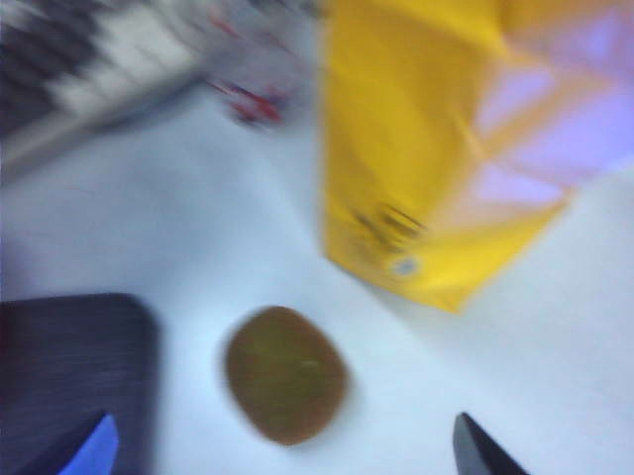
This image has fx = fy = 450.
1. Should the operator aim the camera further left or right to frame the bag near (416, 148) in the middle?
right
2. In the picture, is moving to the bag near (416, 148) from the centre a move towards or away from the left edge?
away from
